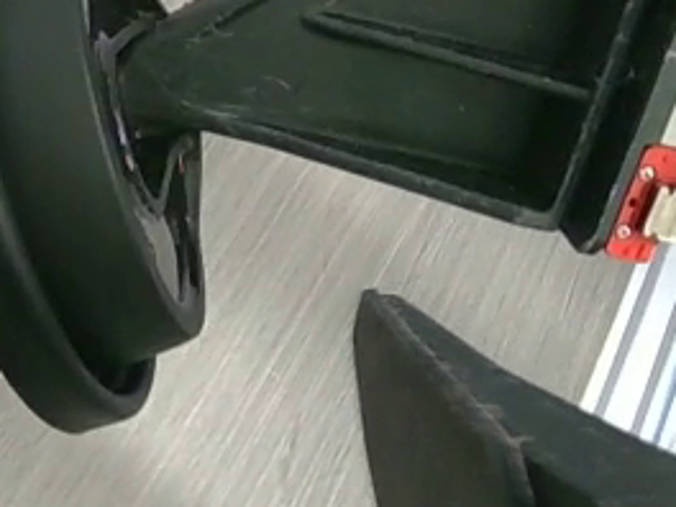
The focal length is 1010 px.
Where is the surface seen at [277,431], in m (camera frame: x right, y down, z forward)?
(-0.031, 0.087, 0.502)

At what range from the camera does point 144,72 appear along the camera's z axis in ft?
0.56

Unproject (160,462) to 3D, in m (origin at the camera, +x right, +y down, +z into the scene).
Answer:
(-0.082, 0.096, 0.462)

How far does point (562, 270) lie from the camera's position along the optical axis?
25.58 inches

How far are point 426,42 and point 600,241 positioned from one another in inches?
1.70

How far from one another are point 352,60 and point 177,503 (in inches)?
13.08

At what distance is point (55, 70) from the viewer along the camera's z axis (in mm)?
118

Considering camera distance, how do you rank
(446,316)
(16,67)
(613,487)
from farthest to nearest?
(446,316)
(16,67)
(613,487)

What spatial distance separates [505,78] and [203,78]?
0.168ft

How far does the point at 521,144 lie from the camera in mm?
182

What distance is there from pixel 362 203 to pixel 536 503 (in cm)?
49.1

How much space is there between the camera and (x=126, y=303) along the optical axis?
0.13m

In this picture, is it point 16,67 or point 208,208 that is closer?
point 16,67

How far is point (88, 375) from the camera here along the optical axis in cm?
13.1

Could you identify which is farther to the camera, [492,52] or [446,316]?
[446,316]

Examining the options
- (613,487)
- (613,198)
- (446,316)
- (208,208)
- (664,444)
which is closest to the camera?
(613,487)

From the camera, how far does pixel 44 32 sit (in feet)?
0.39

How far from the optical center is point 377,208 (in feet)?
1.88

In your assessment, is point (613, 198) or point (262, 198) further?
point (262, 198)

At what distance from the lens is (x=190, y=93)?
0.574 feet

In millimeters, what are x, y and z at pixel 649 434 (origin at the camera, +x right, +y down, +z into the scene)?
(187, 109, 654)

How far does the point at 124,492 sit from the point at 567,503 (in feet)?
1.31
